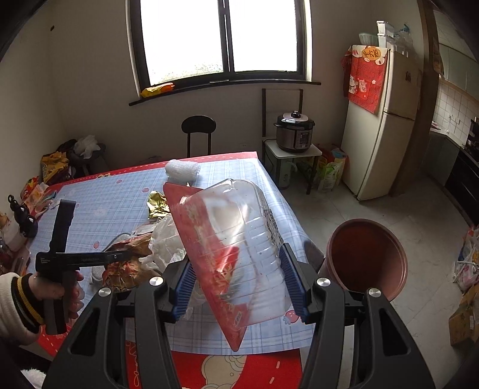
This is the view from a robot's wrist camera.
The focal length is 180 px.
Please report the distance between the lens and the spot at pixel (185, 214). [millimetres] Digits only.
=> 103
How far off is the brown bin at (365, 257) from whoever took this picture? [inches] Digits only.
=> 18.5
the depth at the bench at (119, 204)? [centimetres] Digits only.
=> 52.7
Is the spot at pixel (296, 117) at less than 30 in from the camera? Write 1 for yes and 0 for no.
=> 0
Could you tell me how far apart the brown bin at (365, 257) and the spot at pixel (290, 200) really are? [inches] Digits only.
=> 42.3
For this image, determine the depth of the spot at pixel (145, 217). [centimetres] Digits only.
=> 47.8
